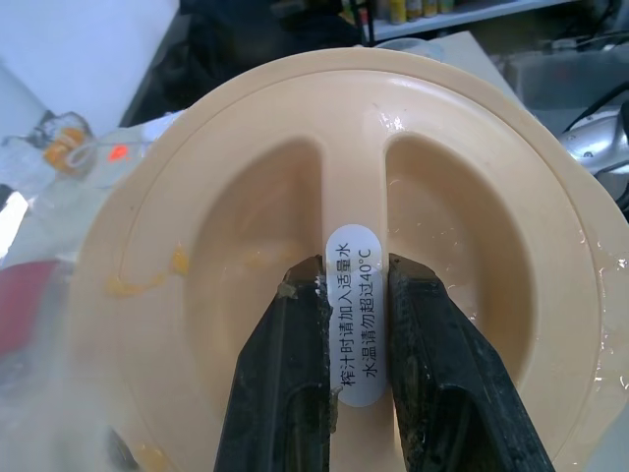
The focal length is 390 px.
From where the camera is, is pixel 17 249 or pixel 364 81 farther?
pixel 17 249

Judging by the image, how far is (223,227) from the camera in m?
0.106

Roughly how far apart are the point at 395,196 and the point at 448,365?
6.2 cm

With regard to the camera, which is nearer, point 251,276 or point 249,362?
point 249,362

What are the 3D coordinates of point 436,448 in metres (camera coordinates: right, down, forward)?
(0.020, 0.035, 0.063)

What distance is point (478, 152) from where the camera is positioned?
0.342ft

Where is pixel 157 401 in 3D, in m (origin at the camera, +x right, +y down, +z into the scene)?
(-0.037, 0.039, 0.091)

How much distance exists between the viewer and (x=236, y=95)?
0.109 m

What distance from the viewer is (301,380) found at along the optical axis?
61 millimetres

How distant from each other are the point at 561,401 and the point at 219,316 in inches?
3.48

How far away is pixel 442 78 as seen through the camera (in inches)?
4.35

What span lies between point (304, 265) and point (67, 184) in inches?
19.83

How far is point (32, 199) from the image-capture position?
0.446 m

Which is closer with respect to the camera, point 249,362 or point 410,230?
point 249,362

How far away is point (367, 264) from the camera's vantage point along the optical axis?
87 millimetres

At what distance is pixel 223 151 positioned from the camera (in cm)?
10.4

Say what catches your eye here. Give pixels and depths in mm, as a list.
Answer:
- white label (352,295): 86 mm

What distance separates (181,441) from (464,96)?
11.6cm
